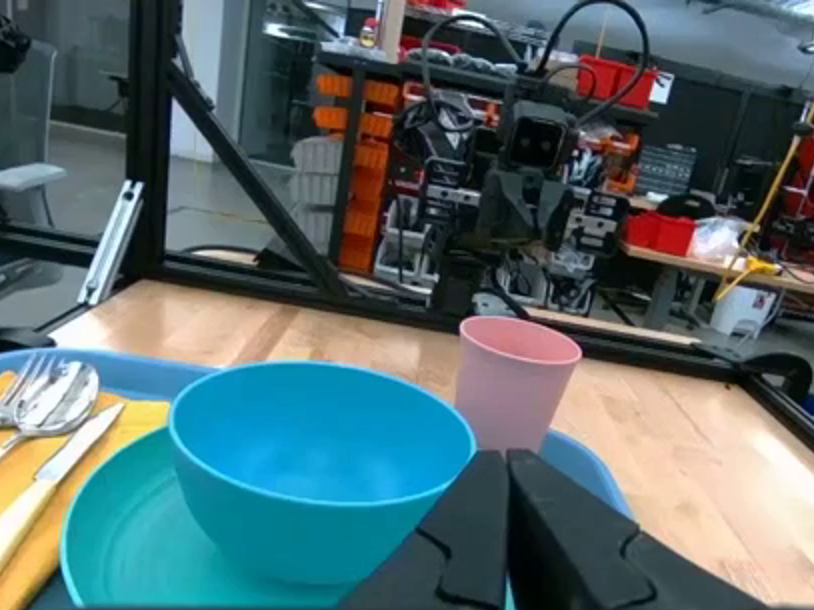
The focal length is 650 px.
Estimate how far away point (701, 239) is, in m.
2.402
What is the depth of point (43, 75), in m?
1.846
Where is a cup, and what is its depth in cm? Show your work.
Pixel: (507, 359)
Opposite edges: (459, 381), (565, 388)
Size in the image = sqrt((565 - 459)^2 + (388 - 381)^2) = 106 px
Physical size ≈ 6.8 cm
Distance from the camera = focal length * physical size / size in the image = 650 * 6.8 / 106 = 41.7 cm
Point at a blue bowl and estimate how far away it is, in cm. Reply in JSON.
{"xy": [325, 451], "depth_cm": 37.8}
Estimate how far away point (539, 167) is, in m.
0.571
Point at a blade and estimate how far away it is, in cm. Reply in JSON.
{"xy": [59, 467], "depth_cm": 35.5}
